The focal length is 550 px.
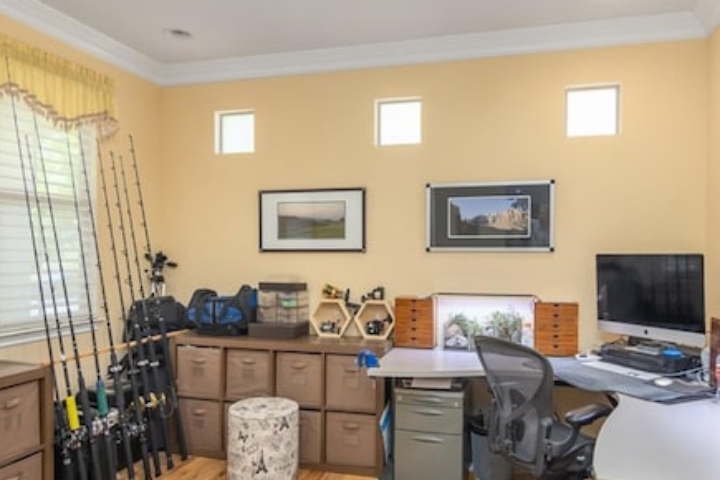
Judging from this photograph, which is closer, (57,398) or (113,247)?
(57,398)

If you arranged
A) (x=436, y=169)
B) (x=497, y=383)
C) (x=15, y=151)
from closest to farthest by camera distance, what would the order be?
(x=497, y=383)
(x=15, y=151)
(x=436, y=169)

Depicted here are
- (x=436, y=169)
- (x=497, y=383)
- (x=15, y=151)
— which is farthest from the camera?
(x=436, y=169)

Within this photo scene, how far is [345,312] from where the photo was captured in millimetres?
3763

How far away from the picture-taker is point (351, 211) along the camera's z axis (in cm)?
388

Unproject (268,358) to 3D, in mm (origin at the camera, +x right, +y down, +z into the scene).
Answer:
(-591, 772, 3538)

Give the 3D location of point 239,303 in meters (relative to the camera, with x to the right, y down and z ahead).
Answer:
(-0.83, 0.44, 3.77)

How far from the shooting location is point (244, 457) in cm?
314

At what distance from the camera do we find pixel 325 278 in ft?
13.0

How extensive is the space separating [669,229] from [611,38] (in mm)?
1208

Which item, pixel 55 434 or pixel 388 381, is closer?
pixel 55 434

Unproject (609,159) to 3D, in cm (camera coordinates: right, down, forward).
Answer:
(155, -49, 345)

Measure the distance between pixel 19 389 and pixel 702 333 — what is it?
3.31 m

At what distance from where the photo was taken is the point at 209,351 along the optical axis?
12.0ft

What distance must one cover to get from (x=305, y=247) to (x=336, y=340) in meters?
0.75

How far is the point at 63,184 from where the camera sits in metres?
3.45

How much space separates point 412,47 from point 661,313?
2.24 meters

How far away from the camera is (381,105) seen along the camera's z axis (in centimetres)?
393

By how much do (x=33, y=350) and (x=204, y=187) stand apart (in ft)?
5.41

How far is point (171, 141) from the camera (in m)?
4.33

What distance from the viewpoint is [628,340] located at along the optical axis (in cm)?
323

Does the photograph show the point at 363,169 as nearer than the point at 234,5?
No

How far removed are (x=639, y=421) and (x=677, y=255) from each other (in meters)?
1.12
